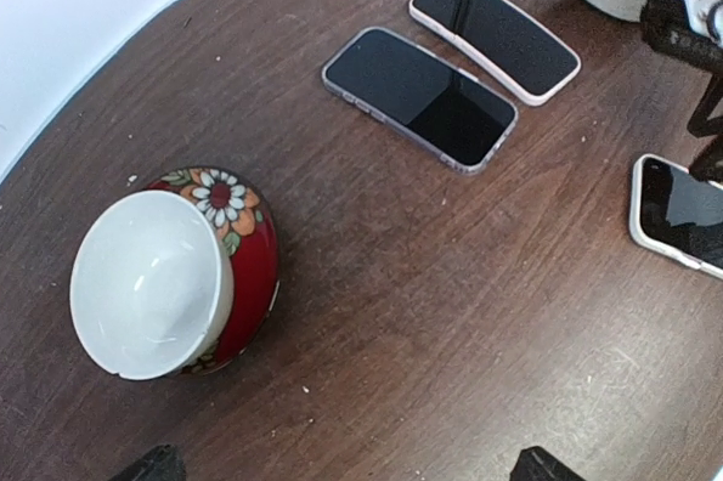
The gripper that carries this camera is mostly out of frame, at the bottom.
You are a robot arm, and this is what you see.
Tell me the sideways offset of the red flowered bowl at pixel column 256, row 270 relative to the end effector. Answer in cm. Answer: left 6.3
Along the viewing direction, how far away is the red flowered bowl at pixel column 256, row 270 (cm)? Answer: 27.4
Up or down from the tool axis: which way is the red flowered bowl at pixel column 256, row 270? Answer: down
